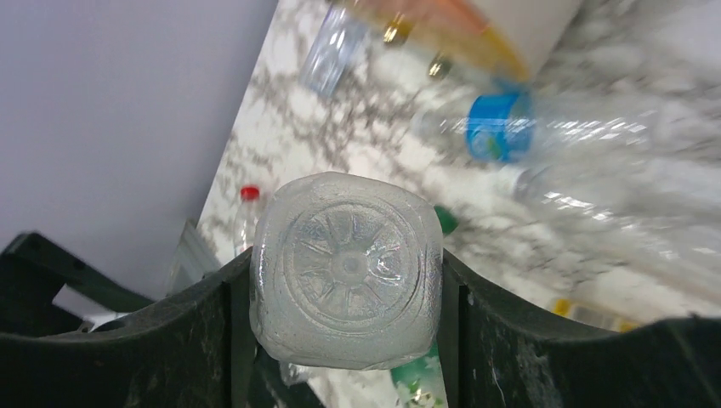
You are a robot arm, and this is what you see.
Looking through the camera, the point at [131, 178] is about 723 millimeters away.
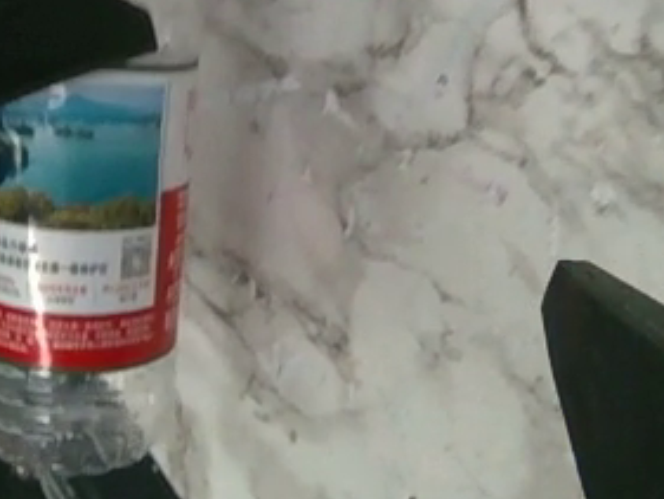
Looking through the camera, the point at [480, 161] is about 302 millimeters away.
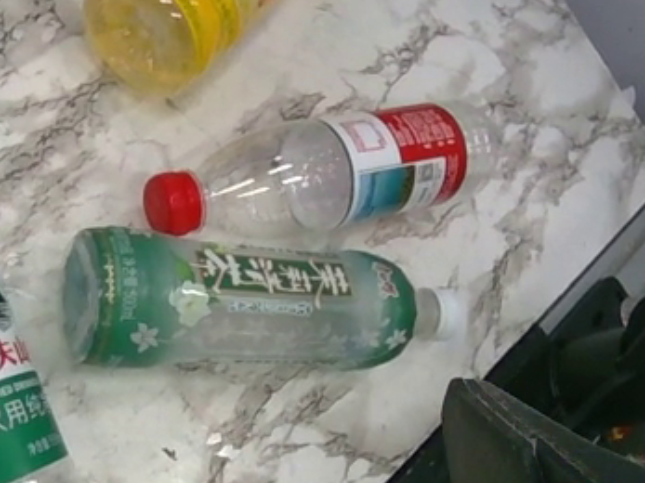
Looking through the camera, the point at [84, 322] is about 342 millimeters away.
